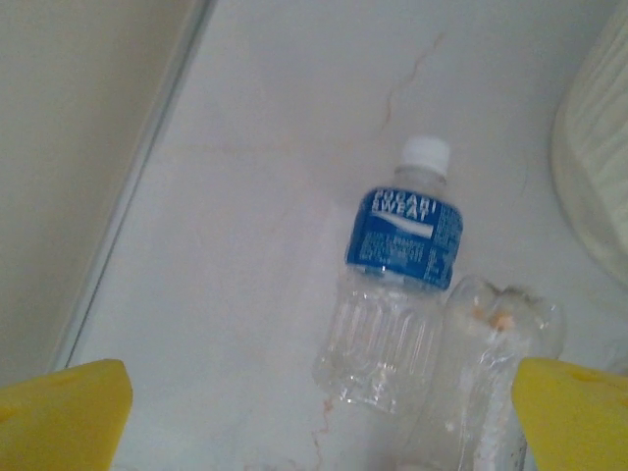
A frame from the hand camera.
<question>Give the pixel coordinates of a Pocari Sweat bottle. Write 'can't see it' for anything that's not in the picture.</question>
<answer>(402, 240)</answer>
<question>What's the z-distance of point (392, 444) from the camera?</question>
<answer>0.243 meters</answer>
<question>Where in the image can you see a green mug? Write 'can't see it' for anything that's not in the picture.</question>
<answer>can't see it</answer>
